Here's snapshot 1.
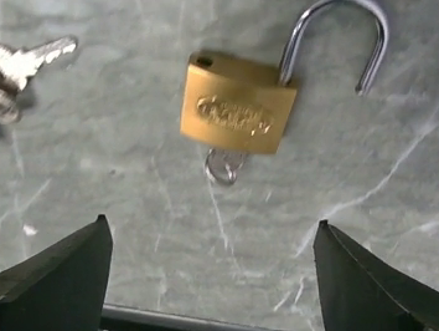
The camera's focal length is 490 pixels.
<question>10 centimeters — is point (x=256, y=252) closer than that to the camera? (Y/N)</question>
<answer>N</answer>
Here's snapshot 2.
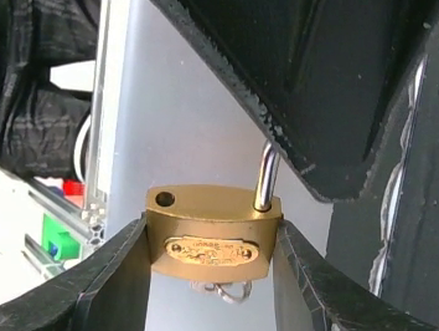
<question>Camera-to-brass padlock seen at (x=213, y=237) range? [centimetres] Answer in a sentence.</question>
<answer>I'd say 13.0 centimeters.</answer>
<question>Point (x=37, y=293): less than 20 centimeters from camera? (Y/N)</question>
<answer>Y</answer>
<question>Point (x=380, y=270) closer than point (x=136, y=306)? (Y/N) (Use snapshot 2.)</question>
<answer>N</answer>
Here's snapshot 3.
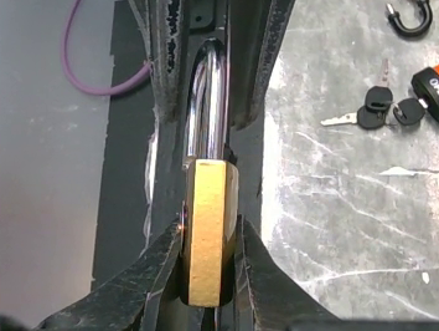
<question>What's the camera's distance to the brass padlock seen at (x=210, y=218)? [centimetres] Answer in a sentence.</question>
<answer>I'd say 10.8 centimeters.</answer>
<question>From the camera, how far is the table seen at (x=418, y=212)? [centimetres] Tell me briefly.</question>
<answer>Close to 38.9 centimeters.</answer>
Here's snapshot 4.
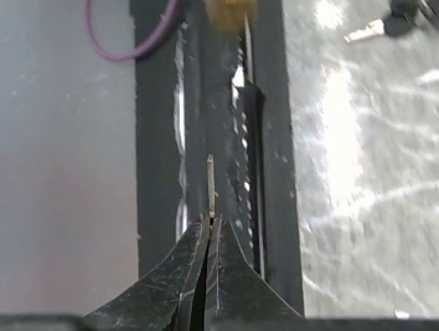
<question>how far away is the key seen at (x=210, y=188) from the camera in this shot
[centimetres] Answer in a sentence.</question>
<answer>It's roughly 42.6 centimeters from the lens.</answer>
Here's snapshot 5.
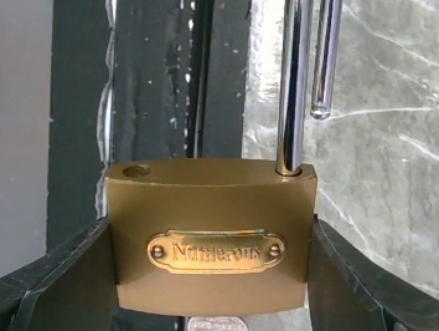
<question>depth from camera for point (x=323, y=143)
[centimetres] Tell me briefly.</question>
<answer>Roughly 32.2 centimeters.</answer>
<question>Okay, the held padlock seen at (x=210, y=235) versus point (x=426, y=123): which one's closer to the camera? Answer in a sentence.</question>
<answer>It looks like the held padlock seen at (x=210, y=235) is nearer.</answer>
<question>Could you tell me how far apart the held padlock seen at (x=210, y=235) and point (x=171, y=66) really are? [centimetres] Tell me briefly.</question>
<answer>Just about 24.3 centimeters.</answer>
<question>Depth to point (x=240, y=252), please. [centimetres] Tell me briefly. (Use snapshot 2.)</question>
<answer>Looks like 13.3 centimeters.</answer>
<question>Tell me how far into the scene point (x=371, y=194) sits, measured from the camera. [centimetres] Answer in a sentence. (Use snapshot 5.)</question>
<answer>It's roughly 31.2 centimeters from the lens.</answer>
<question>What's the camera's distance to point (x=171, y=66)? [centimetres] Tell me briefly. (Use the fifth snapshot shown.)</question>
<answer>35.3 centimeters or so.</answer>
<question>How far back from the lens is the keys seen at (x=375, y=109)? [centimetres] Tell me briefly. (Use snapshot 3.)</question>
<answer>41.3 centimeters from the camera.</answer>
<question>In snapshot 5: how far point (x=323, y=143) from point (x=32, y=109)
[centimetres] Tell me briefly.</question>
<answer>Roughly 22.8 centimeters in a straight line.</answer>
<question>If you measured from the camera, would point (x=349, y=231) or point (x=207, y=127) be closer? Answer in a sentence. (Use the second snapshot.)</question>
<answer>It's point (x=349, y=231).</answer>
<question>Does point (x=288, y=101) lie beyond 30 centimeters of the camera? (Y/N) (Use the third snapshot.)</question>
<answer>Y</answer>
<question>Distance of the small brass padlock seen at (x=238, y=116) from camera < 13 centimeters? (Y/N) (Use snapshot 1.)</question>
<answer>N</answer>
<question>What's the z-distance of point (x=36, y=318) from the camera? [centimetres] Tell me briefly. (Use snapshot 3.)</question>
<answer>About 45.6 centimeters.</answer>
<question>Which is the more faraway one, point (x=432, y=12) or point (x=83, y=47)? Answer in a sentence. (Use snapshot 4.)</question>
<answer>My answer is point (x=83, y=47).</answer>
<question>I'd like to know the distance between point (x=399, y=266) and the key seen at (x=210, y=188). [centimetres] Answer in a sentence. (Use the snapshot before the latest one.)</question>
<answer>My estimate is 16.6 centimeters.</answer>
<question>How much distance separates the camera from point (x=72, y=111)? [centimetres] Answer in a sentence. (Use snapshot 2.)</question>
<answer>The depth is 85.5 centimeters.</answer>
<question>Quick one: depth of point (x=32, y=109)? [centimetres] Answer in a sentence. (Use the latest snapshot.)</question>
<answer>I'd estimate 38.8 centimeters.</answer>
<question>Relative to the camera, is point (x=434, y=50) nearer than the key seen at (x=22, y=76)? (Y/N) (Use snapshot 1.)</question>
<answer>Y</answer>
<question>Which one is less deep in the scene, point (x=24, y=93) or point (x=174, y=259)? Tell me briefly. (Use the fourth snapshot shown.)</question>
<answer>Closer: point (x=174, y=259)</answer>
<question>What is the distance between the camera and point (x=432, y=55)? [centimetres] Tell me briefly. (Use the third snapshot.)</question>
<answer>Somewhere near 42.0 centimeters.</answer>
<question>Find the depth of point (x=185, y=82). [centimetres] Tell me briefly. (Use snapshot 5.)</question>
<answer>Somewhere near 35.1 centimeters.</answer>
